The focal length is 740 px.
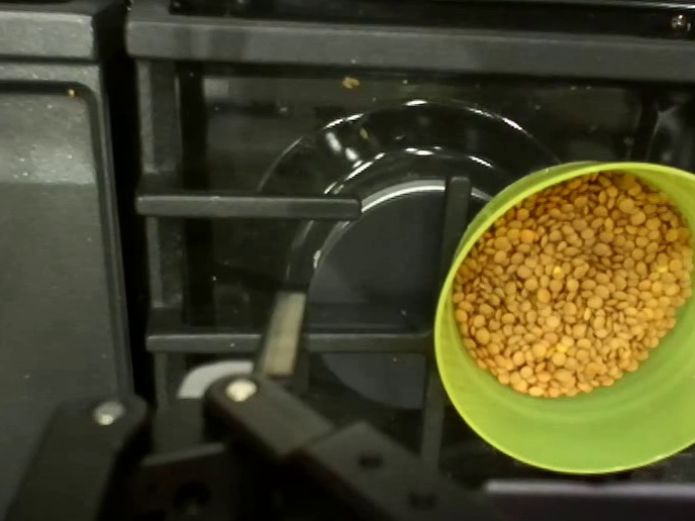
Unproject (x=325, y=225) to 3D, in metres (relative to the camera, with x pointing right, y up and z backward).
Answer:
(-0.010, 0.016, -0.332)

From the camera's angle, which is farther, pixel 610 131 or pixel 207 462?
pixel 610 131

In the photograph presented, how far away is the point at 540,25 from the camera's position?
0.917ft

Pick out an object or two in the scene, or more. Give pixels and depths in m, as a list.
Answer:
- stove grate (457, 51): 0.262 m

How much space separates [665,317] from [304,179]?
0.17 metres

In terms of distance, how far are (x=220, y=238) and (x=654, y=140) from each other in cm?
20.8

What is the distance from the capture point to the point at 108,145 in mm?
271

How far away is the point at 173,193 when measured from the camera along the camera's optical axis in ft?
0.92

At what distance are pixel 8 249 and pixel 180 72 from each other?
94 mm

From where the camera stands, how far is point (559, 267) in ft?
0.93

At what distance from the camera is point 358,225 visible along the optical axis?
0.32 metres

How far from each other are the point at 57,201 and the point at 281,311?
0.17 meters

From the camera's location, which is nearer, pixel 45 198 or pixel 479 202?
pixel 45 198

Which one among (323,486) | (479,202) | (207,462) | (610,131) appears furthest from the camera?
(610,131)

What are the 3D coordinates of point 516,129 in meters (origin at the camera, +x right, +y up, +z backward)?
(0.079, 0.061, -0.341)

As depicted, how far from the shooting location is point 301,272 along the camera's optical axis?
348mm

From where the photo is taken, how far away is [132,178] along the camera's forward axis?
290mm

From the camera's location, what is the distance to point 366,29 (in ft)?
0.85
